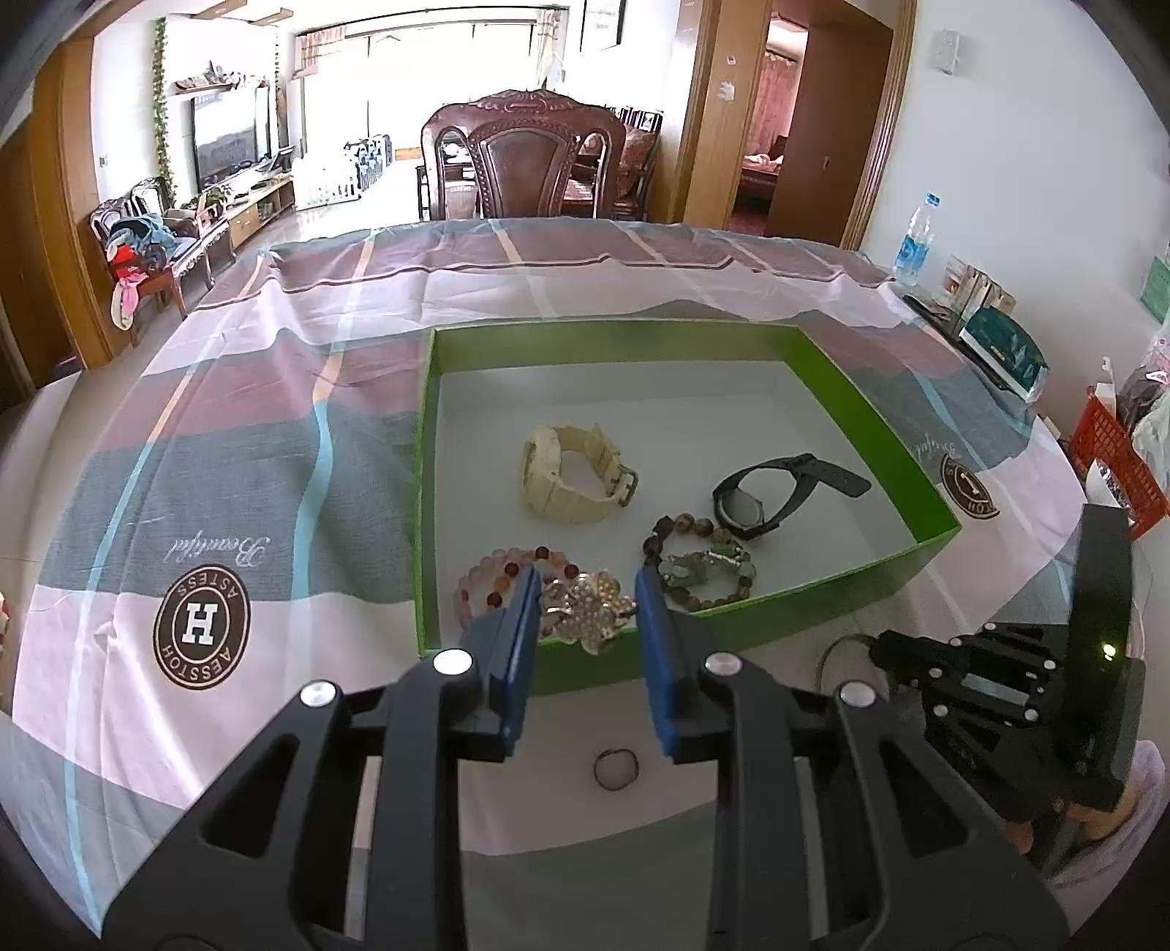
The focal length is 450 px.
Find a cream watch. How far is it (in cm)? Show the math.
Pixel: (554, 500)
Endpoints: (520, 476), (635, 473)
Size in the image = sqrt((635 - 520)**2 + (476 - 473)**2) = 115 px
Physical size ~ 6.6 cm
Distance = focal length * physical size / size in the image = 450 * 6.6 / 115 = 25.8 cm
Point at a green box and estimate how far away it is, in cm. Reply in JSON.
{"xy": [774, 615], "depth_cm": 17.3}
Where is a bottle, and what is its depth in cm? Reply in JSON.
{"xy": [920, 232], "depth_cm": 69.2}
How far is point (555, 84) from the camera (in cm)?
391.5
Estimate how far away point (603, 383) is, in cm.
32.0
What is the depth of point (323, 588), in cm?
20.9
